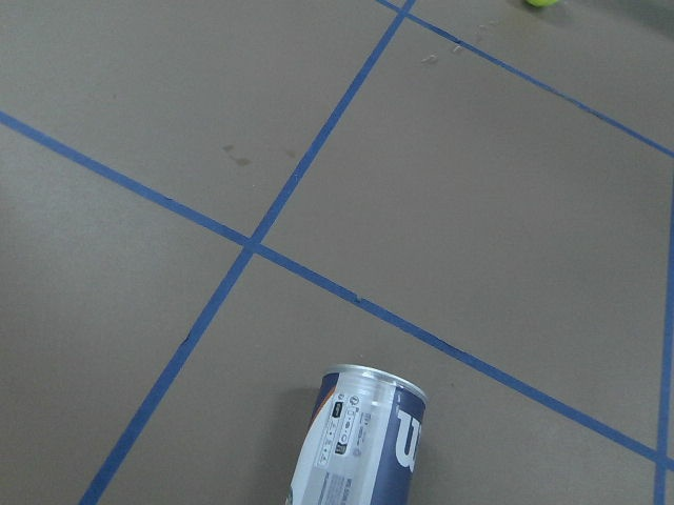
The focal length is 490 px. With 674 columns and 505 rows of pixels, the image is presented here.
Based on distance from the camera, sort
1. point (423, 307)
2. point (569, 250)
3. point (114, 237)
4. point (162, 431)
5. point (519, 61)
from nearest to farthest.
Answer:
point (162, 431)
point (114, 237)
point (423, 307)
point (569, 250)
point (519, 61)

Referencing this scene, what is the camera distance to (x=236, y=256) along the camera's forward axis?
41.6 centimetres

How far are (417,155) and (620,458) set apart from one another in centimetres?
33.5

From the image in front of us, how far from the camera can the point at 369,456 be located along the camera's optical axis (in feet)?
0.988

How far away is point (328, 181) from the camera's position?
0.474 metres

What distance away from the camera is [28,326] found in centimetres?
35.3

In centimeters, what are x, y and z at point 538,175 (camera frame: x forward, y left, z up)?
(54.5, -22.5, 8.9)

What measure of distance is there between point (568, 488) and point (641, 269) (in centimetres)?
25.4

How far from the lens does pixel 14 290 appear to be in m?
0.361

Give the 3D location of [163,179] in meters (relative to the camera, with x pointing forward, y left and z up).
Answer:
(0.434, 0.154, 0.067)

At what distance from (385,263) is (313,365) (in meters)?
0.118

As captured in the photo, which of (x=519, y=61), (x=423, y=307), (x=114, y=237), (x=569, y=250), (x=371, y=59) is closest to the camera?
(x=114, y=237)

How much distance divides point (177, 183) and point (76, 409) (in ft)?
0.657

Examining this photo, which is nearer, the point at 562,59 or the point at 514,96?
the point at 514,96

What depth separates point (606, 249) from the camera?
0.517 metres

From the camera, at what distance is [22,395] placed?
0.332 meters

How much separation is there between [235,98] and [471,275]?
0.292m

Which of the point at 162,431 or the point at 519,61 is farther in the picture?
the point at 519,61

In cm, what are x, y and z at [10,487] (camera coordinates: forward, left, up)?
(30.7, 20.7, -14.8)

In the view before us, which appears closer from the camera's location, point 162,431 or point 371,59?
point 162,431

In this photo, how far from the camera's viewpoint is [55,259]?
379mm

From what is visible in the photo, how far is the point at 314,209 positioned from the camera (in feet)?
1.496

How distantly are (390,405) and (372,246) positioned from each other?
172 mm
